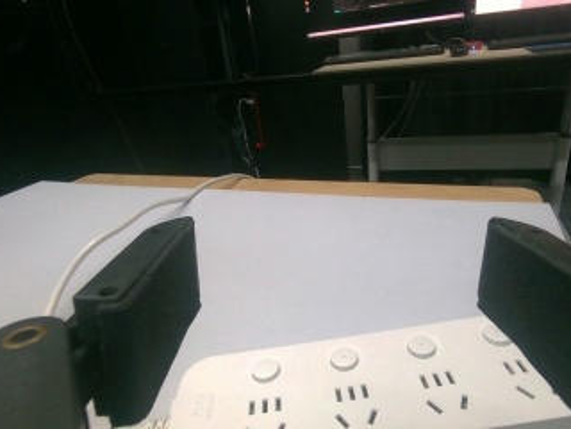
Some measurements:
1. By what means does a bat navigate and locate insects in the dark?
Many bats use echolocation, emitting sounds and listening for the returning echoes.
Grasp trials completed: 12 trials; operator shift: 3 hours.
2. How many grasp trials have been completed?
12 trials
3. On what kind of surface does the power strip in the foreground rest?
It rests on a table with a pale, plain covering and a wooden edge.
4. Checking: how far is the strip at pixel (382, 379) from my camera right now? Answer in metres. Just the number.
0.193
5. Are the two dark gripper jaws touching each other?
No, they are apart.
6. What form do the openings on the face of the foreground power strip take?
Narrow, straight slots
